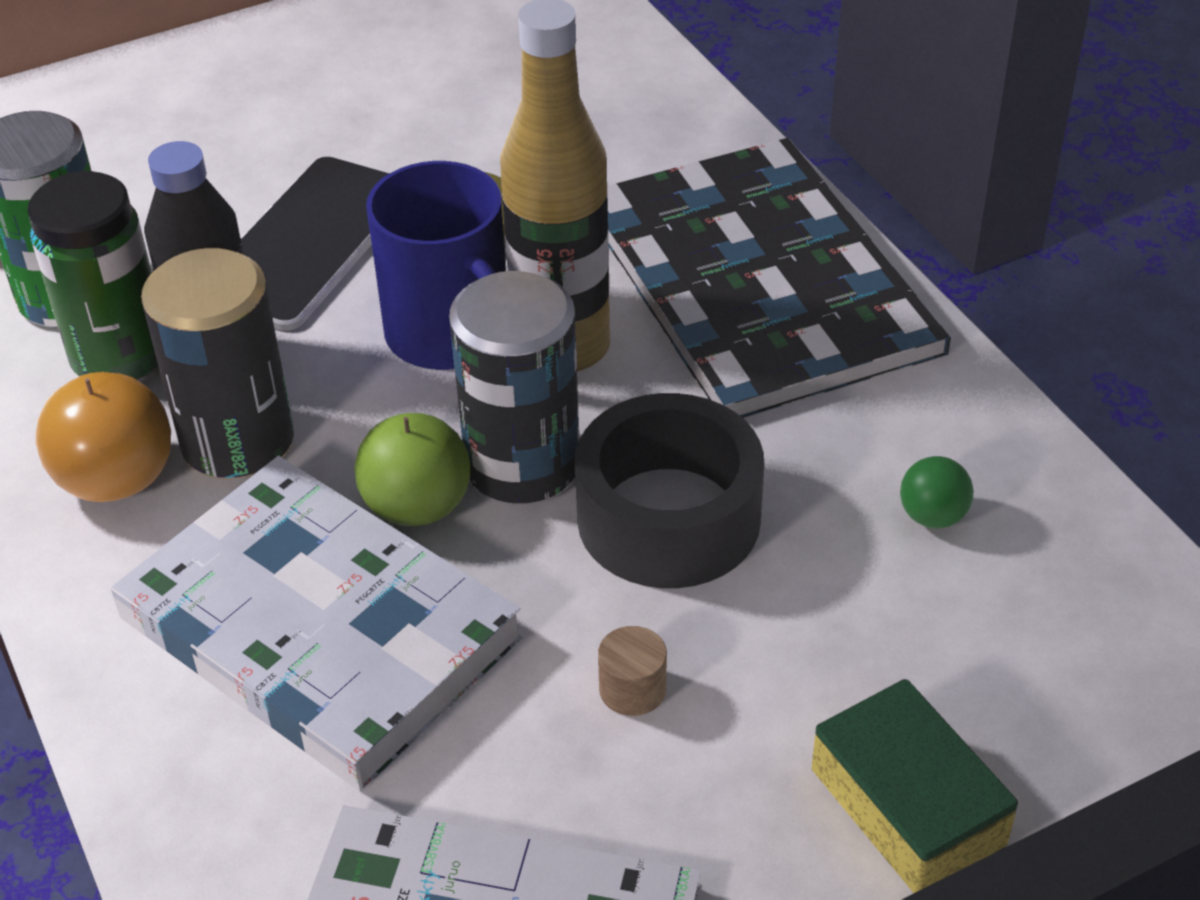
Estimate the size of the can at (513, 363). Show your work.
True size ≈ 13.2 cm
Opposite edges: (510, 271), (520, 504)
Apparent size = √((520 - 510)² + (504 - 271)²) = 233 px
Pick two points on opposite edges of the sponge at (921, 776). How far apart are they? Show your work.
True size ≈ 6.4 cm
Opposite edges: (860, 827), (964, 741)
Apparent size = √((964 - 860)² + (827 - 741)²) = 135 px
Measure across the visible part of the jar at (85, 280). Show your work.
True size ≈ 5.9 cm
Opposite edges: (47, 290), (149, 264)
Apparent size = √((149 - 47)² + (290 - 264)²) = 105 px
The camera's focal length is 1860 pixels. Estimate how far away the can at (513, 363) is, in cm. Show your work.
Distance = focal length · true size / apparent size = 1860 · 13.2 / 233 = 105.4 cm
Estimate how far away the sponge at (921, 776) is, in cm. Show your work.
Distance = focal length · true size / apparent size = 1860 · 6.4 / 135 = 88.2 cm
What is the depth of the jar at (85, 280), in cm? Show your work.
Distance = focal length · true size / apparent size = 1860 · 5.9 / 105 = 104.5 cm
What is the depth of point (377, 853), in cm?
87.5
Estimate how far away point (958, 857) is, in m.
0.86
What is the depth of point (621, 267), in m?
1.19
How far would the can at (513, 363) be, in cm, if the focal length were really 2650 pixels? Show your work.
Distance = focal length · true size / apparent size = 2650 · 13.2 / 233 = 150.1 cm
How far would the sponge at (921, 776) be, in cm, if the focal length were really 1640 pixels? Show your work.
Distance = focal length · true size / apparent size = 1640 · 6.4 / 135 = 77.7 cm
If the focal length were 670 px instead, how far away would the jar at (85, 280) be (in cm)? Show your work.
Distance = focal length · true size / apparent size = 670 · 5.9 / 105 = 37.6 cm
